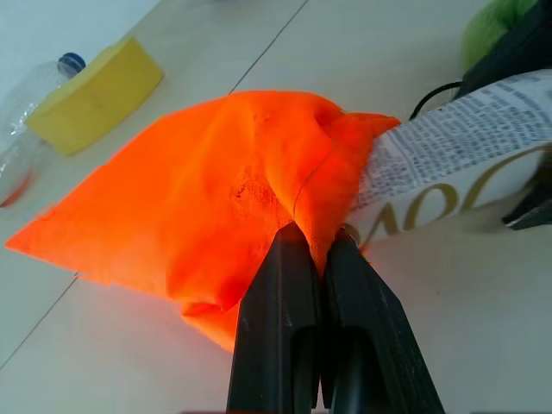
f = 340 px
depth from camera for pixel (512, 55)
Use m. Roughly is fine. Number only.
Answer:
0.12
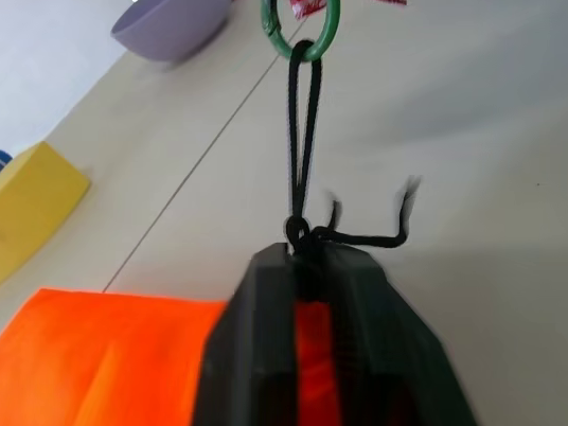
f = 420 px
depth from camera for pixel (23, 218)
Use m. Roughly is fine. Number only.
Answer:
0.31
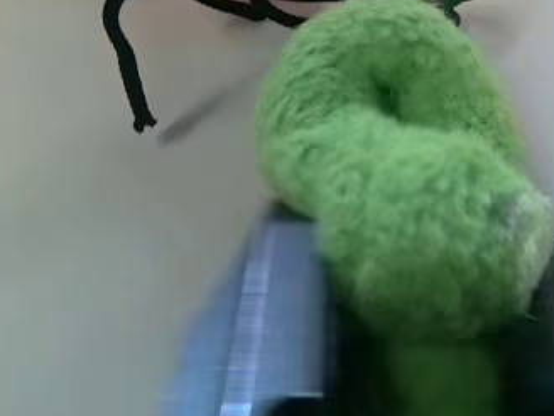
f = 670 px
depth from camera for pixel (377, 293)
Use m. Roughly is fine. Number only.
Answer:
0.07
